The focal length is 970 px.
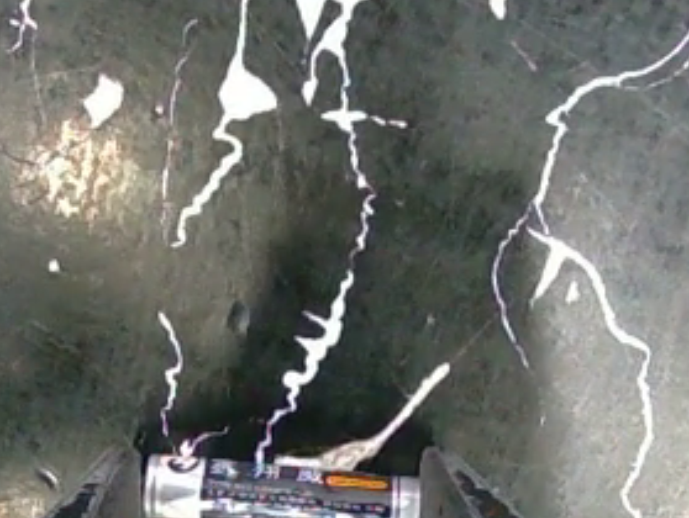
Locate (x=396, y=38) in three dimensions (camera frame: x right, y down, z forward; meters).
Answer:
(0.007, -0.031, 0.143)

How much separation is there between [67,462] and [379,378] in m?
0.052

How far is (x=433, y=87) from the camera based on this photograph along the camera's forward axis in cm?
14.4

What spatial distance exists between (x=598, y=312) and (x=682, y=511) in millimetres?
35

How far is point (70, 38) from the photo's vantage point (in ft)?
0.470

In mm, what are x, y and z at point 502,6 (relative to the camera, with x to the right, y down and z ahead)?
(22, -36, 142)

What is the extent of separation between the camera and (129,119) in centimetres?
14.5

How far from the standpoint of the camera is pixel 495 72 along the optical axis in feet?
0.471

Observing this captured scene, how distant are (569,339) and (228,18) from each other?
0.227 feet

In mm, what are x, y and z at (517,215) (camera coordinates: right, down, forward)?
(25, -6, 146)

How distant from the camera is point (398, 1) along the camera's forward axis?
0.467 feet

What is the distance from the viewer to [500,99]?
0.144 metres

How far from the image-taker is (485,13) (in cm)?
14.3

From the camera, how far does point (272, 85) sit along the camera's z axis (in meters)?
0.144

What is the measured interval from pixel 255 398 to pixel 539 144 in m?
0.057

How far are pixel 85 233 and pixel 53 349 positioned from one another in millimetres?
19

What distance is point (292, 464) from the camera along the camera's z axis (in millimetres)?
150

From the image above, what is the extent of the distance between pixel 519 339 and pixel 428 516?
31mm
